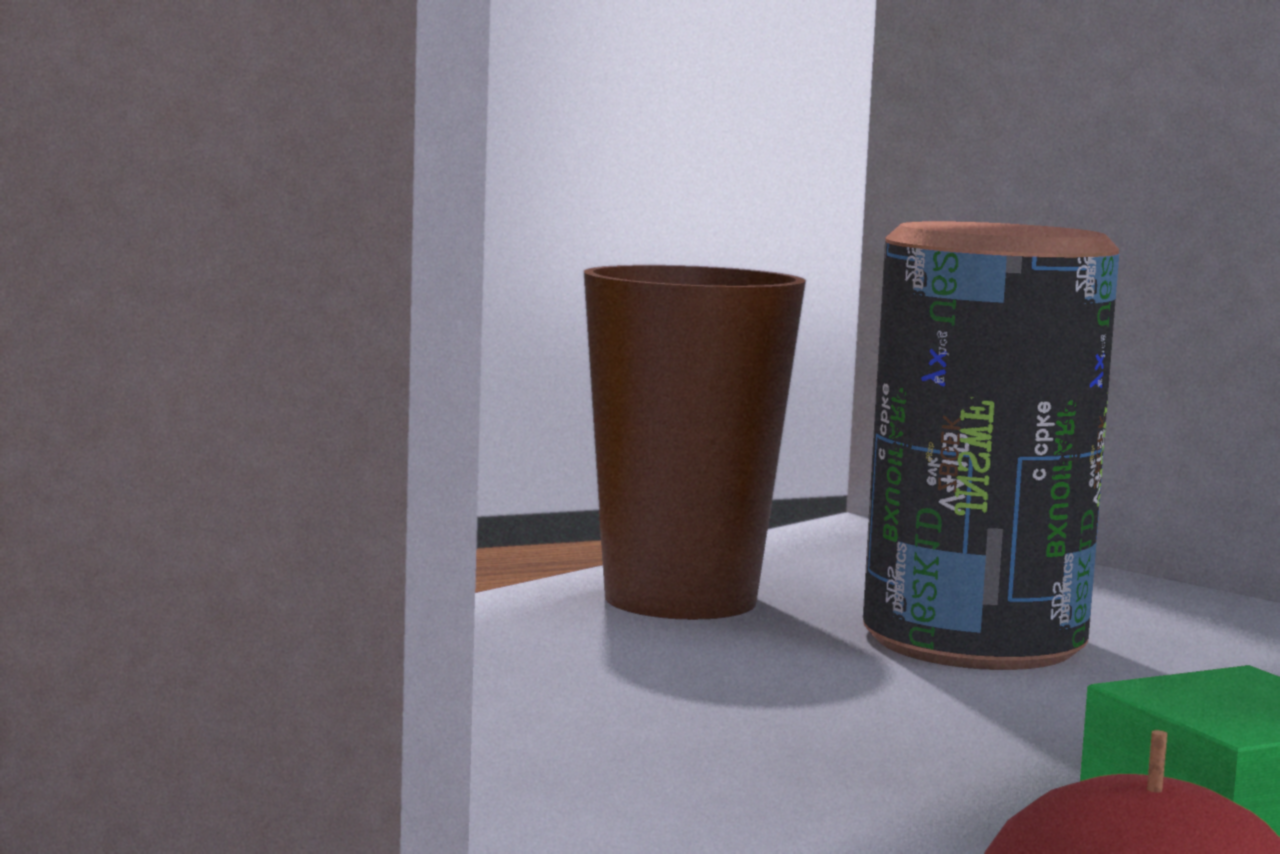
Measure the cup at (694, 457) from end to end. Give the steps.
Actual size ~ 11.6 cm
Opposite edges: (694, 266), (694, 619)
Size in pixels = 619 - 266 = 353 px
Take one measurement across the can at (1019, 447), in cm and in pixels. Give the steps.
Actual size ~ 6.4 cm
Opposite edges: (873, 438), (1103, 453)
Size in pixels = sqrt((1103 - 873)**2 + (453 - 438)**2) = 230 px
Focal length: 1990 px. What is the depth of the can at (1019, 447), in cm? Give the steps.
Depth = focal length * actual size / size in pixels = 1990 * 6.4 / 230 = 55.4 cm
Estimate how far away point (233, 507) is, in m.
0.314
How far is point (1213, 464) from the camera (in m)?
0.663
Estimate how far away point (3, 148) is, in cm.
35.0
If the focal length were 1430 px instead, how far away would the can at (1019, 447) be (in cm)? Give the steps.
Depth = focal length * actual size / size in pixels = 1430 * 6.4 / 230 = 39.8 cm
